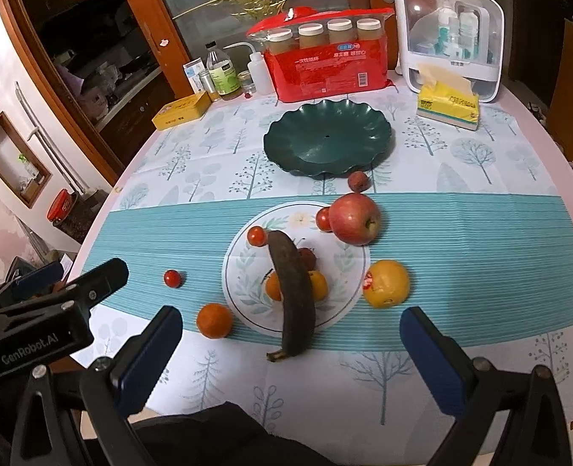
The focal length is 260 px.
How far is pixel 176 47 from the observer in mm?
639

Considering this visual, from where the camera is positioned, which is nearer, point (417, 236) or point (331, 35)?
point (417, 236)

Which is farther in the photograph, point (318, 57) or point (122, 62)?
point (122, 62)

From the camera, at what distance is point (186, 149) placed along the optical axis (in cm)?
59.6

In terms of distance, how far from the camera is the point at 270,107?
60.5cm

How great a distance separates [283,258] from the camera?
27.3 cm

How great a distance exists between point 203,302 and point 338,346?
0.629ft

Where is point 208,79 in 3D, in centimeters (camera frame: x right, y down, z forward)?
(-24.1, -47.1, 67.3)

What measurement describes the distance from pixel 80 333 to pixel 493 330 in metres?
0.365

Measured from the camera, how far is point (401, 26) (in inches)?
15.48

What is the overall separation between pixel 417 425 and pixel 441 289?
162 mm

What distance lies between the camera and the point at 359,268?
31.3 centimetres

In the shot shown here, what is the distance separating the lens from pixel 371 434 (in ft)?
0.654

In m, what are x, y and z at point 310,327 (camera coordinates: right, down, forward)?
(0.025, 0.099, 0.257)

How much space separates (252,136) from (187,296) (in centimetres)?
36.7

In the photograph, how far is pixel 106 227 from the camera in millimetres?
516

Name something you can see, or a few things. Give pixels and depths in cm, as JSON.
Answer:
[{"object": "apple", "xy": [354, 218], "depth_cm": 28.8}, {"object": "large orange", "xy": [386, 283], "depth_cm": 24.9}, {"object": "blackened banana", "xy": [295, 296], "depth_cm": 25.9}, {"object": "green scalloped dish", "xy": [328, 143], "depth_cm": 45.5}, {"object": "white patterned plate", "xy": [244, 279], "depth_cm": 34.6}]

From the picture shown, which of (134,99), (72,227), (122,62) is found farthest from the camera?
(122,62)
